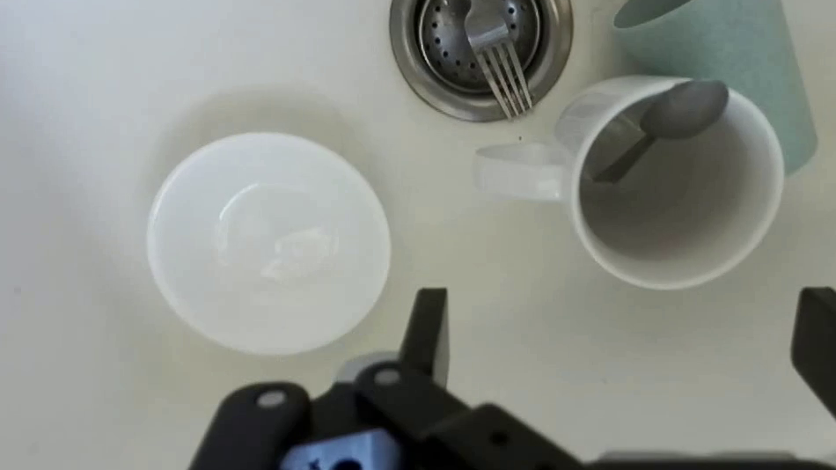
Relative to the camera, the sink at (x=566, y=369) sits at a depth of 48 centimetres.
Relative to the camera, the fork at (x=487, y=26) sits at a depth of 42 centimetres.
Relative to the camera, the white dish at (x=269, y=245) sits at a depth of 41 centimetres.
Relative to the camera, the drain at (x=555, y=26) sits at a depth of 42 centimetres.
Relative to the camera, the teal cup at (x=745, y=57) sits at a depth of 32 centimetres.
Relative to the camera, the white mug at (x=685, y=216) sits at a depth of 37 centimetres.
